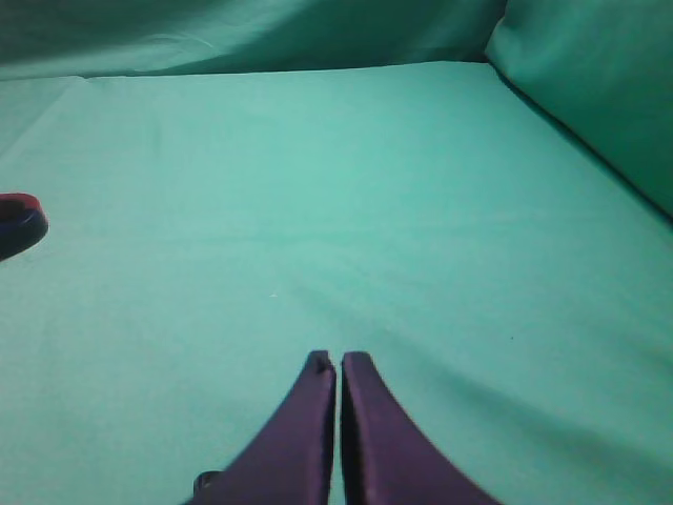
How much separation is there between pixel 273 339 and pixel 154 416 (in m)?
0.076

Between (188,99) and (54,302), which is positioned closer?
(54,302)

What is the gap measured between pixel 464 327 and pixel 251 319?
13.2cm

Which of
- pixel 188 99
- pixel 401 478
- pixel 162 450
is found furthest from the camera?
pixel 188 99

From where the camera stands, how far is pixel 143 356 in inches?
11.84

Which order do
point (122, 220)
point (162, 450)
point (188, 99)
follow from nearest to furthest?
1. point (162, 450)
2. point (122, 220)
3. point (188, 99)

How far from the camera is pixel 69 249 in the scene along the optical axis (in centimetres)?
37.2

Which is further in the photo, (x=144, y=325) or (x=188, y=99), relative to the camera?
(x=188, y=99)

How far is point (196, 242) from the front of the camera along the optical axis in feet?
1.244

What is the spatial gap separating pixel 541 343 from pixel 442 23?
0.456 meters

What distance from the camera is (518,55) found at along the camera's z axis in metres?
0.576

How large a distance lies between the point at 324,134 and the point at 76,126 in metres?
0.245

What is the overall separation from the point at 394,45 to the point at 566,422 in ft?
1.637

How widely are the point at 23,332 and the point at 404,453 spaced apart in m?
0.311

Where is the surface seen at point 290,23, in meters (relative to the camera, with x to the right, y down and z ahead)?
(-0.056, -0.246, 0.607)

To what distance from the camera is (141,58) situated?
1.996 feet

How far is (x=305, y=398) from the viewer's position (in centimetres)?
9.0

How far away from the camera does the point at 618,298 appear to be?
1.110 feet

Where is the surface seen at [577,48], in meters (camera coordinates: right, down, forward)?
(0.218, -0.169, 0.476)

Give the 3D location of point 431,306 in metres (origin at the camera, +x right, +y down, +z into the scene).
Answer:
(0.060, 0.047, 0.331)

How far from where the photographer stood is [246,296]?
1.107ft

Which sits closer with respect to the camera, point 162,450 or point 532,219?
point 162,450

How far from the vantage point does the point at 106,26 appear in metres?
0.590
